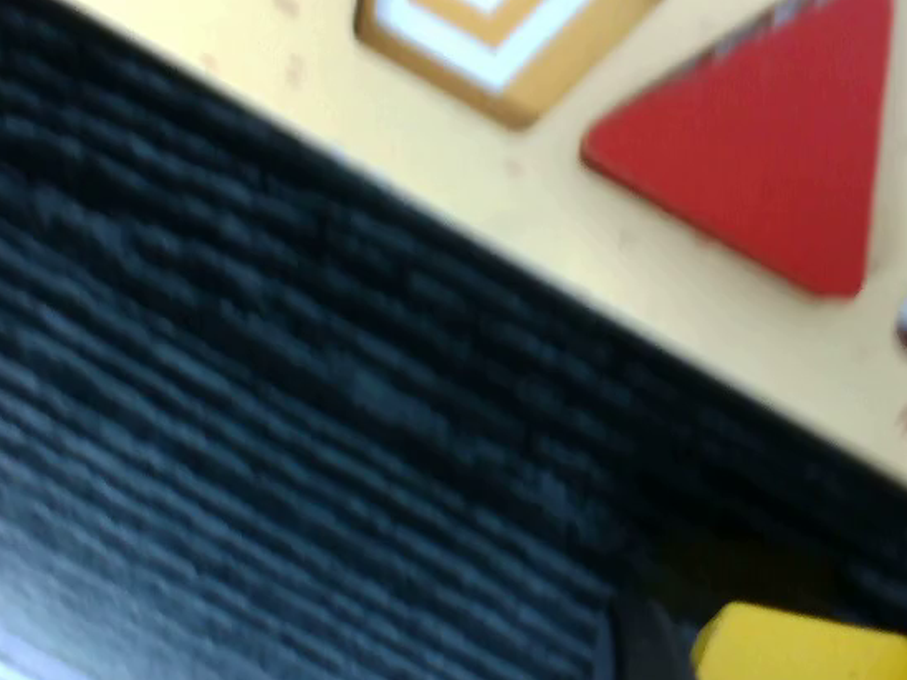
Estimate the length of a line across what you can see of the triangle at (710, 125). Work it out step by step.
Real size ~ 3.3 cm
Opposite edges: (612, 114), (880, 145)
Size in the image = sqrt((880 - 612)**2 + (145 - 114)**2) = 270 px
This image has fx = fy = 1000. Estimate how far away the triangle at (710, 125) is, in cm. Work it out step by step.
Depth = focal length * real size / size in the image = 1000 * 3.3 / 270 = 12.2 cm
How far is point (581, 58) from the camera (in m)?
0.126
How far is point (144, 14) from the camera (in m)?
0.128
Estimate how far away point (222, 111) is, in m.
0.131
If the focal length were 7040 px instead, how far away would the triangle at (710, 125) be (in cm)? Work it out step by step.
Depth = focal length * real size / size in the image = 7040 * 3.3 / 270 = 86.0 cm
